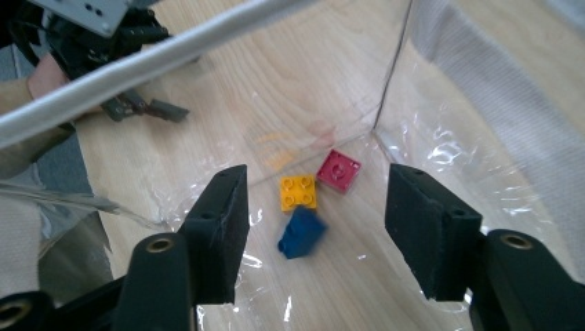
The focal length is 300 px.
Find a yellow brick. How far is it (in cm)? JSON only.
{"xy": [300, 191], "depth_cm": 27.0}
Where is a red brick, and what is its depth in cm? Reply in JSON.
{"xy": [338, 168], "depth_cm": 28.3}
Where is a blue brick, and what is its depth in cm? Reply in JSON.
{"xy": [301, 232], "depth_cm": 25.6}
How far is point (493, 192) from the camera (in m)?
0.267
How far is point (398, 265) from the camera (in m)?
0.256
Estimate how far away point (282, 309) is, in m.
0.256
